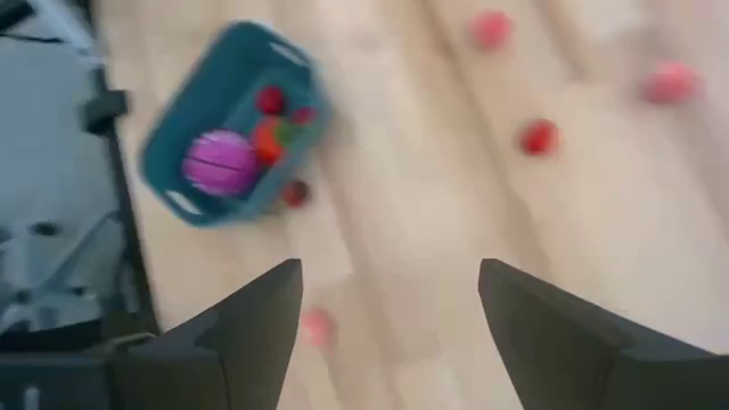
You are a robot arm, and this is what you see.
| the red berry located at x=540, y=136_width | 1.0 in. |
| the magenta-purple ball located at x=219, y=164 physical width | 2.2 in. |
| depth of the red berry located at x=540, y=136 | 10.5 in. |
